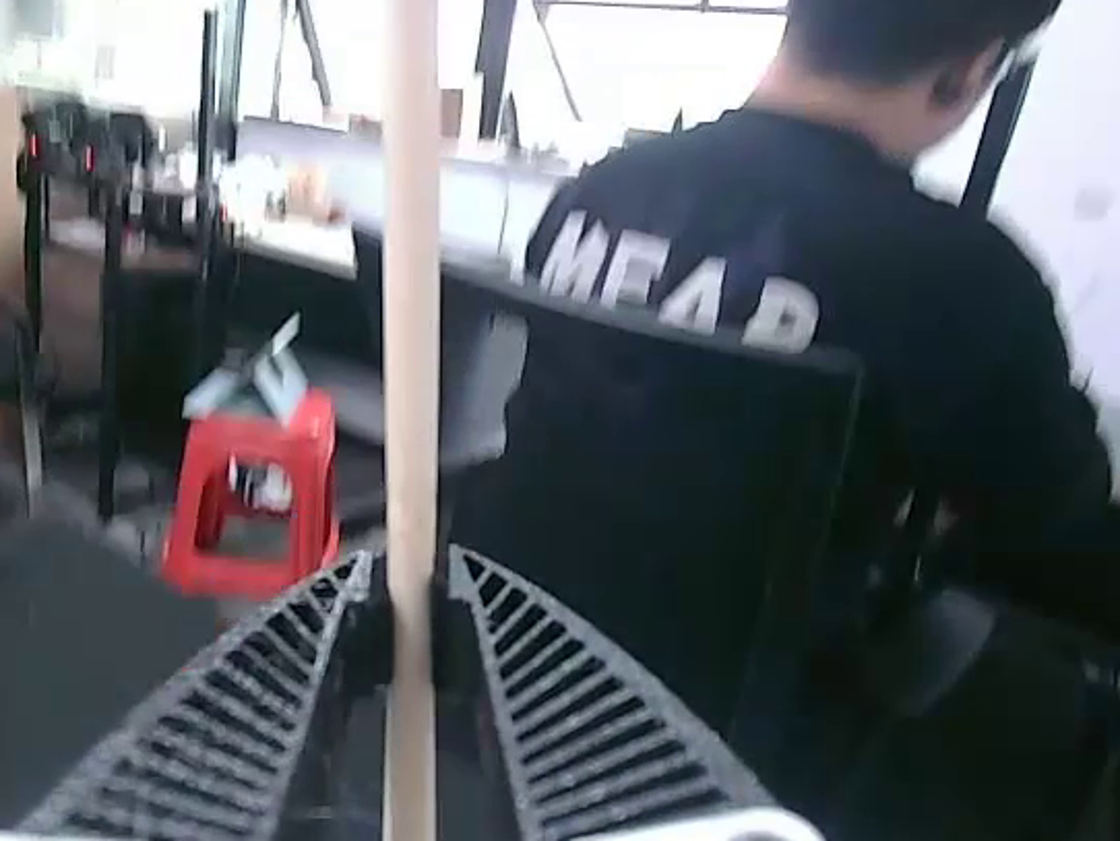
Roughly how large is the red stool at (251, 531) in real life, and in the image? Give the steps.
True size ≈ 25.2 cm
Endpoints: (251, 418), (251, 598)
Size in the image = 598 − 418 = 180 px
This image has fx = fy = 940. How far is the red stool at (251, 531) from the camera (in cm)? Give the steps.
Depth = focal length × true size / size in the image = 940 × 25.2 / 180 = 131.6 cm
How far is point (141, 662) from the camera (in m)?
0.479
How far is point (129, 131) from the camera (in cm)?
146.9
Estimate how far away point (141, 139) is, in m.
1.487
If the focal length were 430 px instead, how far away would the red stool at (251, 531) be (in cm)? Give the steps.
Depth = focal length × true size / size in the image = 430 × 25.2 / 180 = 60.2 cm
